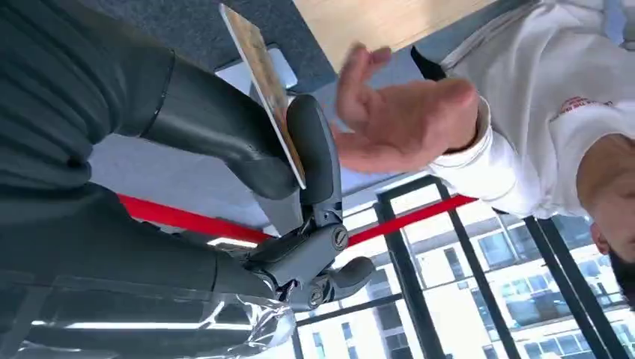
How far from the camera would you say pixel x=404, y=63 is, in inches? 67.7 inches
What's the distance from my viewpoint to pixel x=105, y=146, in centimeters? 179.8 centimeters
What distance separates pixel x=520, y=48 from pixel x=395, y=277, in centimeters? 280.9 centimeters
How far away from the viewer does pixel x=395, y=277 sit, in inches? 126.6 inches
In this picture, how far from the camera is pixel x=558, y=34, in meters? 0.689 meters
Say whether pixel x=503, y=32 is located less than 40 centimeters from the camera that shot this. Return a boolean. false
